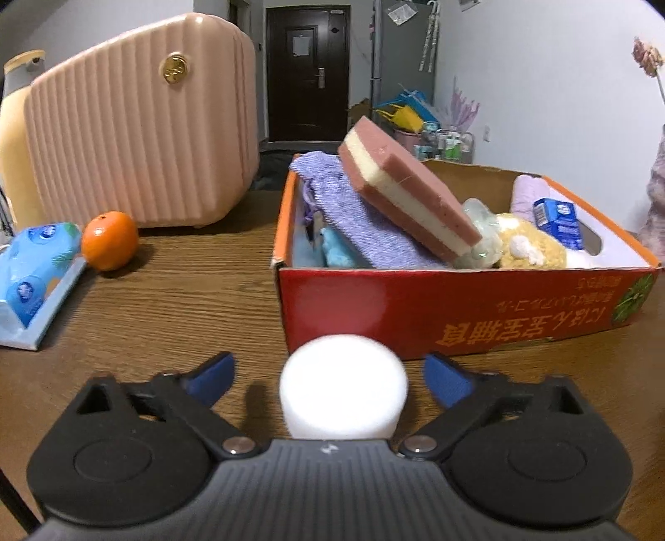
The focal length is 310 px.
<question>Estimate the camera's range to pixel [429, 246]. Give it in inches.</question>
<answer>The depth is 7.9 in.</answer>
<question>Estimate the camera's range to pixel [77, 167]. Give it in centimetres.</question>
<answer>25.7 cm or so.</answer>
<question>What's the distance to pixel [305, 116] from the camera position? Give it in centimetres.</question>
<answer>Looks like 417.4 cm.</answer>
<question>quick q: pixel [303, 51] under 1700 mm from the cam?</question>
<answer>no</answer>
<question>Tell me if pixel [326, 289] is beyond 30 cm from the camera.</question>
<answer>no</answer>
